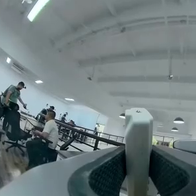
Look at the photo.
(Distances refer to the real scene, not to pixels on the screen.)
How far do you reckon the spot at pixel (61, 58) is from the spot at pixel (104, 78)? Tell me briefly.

I get 2.43 m.

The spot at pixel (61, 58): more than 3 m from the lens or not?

Yes.

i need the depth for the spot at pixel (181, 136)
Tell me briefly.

That's 5.13 m.

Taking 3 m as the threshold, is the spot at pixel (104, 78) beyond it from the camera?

Yes.

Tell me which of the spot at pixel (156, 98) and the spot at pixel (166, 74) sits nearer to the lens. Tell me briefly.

The spot at pixel (166, 74), by the look of it.

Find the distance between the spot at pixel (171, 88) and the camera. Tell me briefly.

Its depth is about 3.83 m.

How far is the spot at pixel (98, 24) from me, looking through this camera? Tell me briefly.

Roughly 2.40 m from the viewpoint.

